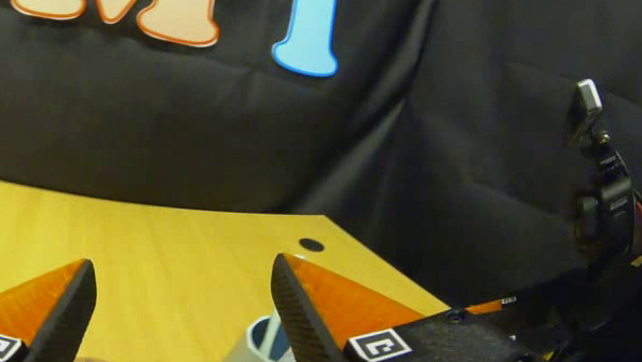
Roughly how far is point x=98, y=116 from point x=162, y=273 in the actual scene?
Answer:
Around 12.0 inches, point to point.
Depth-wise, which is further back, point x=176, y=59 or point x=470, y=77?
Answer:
I think point x=470, y=77.
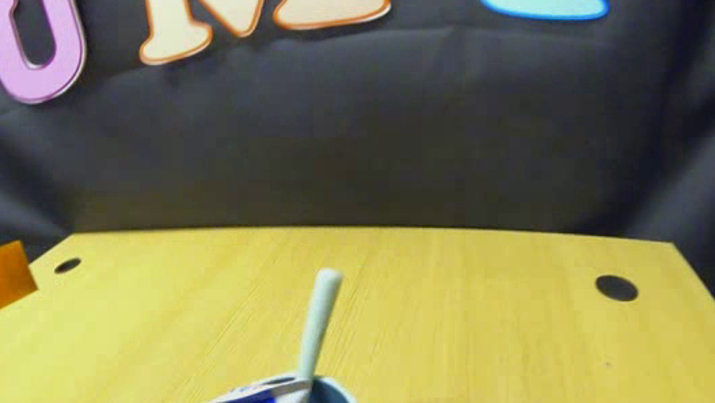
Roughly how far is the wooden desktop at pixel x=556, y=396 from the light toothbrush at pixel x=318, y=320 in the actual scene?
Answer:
Around 8.6 inches, point to point.
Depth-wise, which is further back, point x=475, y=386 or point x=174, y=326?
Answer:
I think point x=174, y=326.
